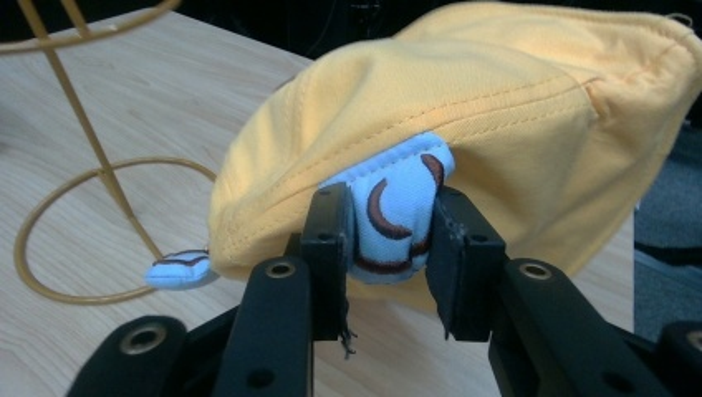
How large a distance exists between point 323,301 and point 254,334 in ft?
0.080

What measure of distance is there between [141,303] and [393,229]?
234mm

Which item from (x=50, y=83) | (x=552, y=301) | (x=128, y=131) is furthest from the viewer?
(x=50, y=83)

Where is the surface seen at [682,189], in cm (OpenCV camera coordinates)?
(130.3, -3.4, 140.0)

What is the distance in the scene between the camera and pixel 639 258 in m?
1.118

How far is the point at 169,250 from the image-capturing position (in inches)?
11.30

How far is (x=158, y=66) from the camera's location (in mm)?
497

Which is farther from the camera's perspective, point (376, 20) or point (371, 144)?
point (376, 20)

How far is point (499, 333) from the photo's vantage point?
74mm

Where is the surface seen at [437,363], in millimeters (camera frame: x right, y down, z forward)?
(59, 111, 241)

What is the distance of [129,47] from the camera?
53.2 centimetres

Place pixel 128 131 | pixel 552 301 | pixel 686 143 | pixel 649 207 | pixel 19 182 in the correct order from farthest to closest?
pixel 686 143
pixel 649 207
pixel 128 131
pixel 19 182
pixel 552 301

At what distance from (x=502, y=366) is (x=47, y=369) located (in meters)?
0.271

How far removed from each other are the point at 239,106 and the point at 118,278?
0.821 feet

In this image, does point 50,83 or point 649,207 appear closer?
point 50,83

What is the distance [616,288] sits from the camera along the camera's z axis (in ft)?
0.972

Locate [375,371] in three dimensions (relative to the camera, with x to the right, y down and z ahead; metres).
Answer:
(0.016, 0.113, 0.234)

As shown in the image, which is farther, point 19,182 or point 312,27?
point 312,27

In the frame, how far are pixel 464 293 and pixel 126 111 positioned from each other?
18.14 inches

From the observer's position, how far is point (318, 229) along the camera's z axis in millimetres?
76

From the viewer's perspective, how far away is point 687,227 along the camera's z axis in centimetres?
125.4

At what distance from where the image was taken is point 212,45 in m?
0.558

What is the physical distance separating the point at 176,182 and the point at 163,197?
0.021 metres
